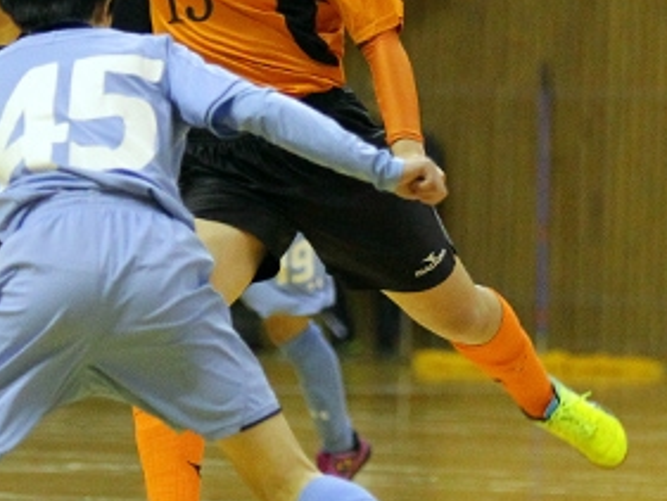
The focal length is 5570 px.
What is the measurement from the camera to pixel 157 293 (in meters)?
9.44

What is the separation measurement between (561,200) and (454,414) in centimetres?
914

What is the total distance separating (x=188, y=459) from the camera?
12.5 meters

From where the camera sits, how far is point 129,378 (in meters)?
9.68

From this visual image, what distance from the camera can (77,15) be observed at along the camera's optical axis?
32.7 feet

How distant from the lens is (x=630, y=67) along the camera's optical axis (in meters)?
35.7

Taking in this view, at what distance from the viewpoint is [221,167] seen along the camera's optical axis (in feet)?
43.4

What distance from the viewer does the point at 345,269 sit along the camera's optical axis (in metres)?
13.6

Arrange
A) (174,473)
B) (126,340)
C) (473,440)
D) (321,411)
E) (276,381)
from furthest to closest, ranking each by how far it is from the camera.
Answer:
(276,381) → (473,440) → (321,411) → (174,473) → (126,340)

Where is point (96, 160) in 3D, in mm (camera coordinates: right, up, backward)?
(-410, 156, -9618)

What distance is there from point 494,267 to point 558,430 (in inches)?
842

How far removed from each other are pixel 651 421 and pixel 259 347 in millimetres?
9787

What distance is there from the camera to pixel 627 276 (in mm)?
35586

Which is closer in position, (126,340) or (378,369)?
(126,340)

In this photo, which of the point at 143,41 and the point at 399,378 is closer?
the point at 143,41

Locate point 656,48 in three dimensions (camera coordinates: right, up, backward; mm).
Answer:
(2058, 1286, -35557)

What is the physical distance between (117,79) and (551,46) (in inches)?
1033

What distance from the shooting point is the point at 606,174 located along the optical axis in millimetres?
35725

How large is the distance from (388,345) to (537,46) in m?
2.16

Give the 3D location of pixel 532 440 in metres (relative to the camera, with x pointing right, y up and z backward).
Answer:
(0.86, -0.82, -23.98)

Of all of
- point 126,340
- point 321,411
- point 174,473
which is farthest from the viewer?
point 321,411

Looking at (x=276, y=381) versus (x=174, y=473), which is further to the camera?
(x=276, y=381)

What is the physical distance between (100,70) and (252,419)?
0.66 m
